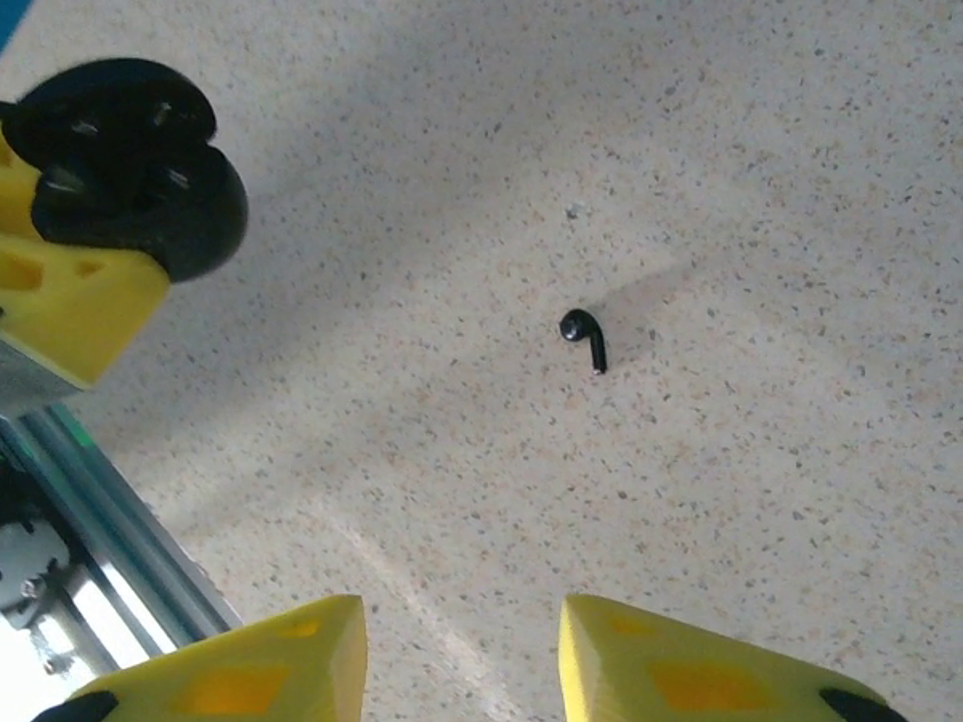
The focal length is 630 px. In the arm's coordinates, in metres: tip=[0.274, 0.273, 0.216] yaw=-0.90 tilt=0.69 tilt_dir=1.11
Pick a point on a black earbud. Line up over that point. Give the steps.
Black earbud: pixel (580, 324)
Where the gripper would land: (609, 533)
Error right in the picture: about -0.008 m
Error up in the picture: about 0.094 m
Picture right, in the arm's axes = (cos(yaw), sin(yaw)) = (cos(-0.90), sin(-0.90)) = (0.622, -0.783)
Picture up, in the arm's axes = (-sin(yaw), cos(yaw)) = (0.783, 0.622)
Move = error right * picture right + error up * picture up = -0.008 * (0.622, -0.783) + 0.094 * (0.783, 0.622) = (0.069, 0.065) m
Goal = tip + move = (0.274, 0.273) + (0.069, 0.065) = (0.343, 0.338) m
Distance to move = sqrt(0.069^2 + 0.065^2) = 0.095 m
Lined up before the move (within 0.02 m)? 0.095 >= 0.02, so no
